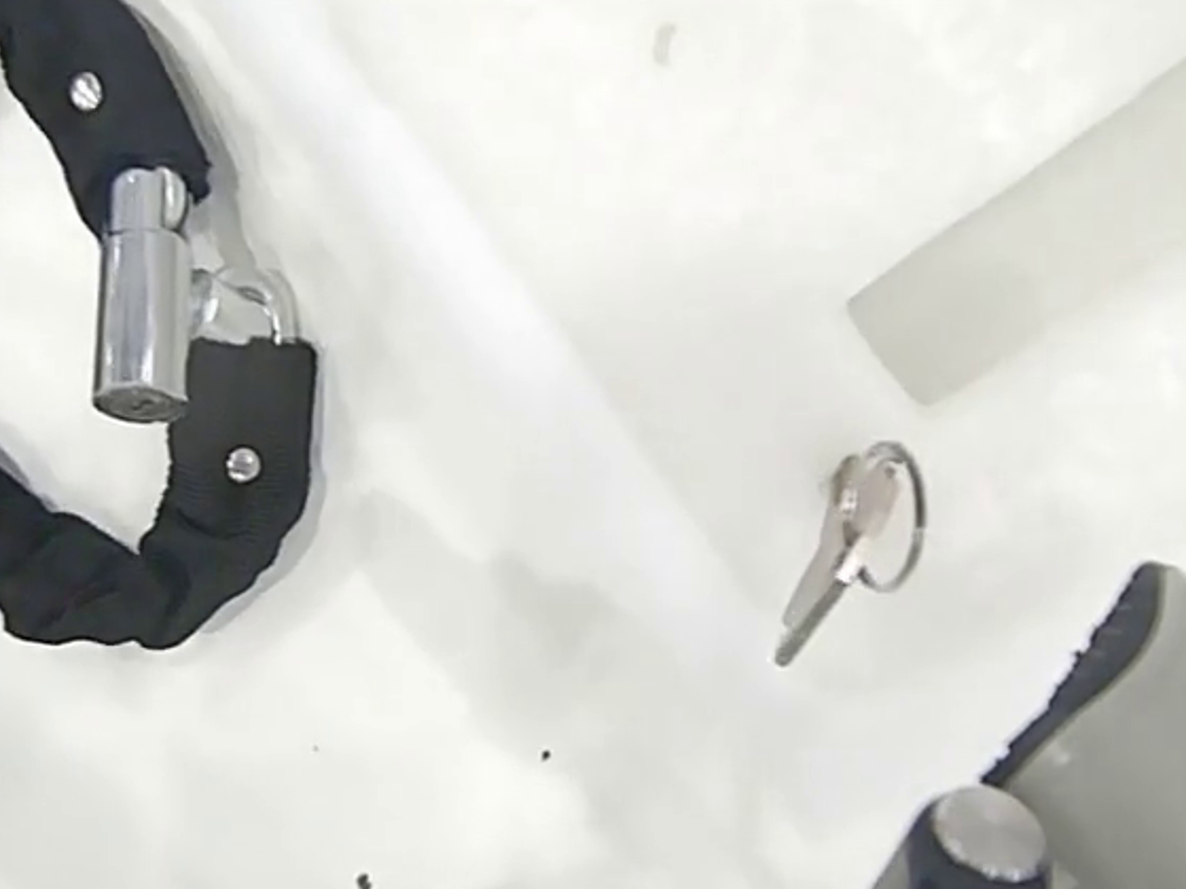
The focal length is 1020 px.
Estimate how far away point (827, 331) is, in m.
0.16
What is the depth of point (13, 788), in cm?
31.3
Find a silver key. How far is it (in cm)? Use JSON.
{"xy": [867, 483], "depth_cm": 16.1}
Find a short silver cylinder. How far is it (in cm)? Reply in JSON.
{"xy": [140, 257], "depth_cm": 20.1}
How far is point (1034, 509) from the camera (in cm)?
15.4
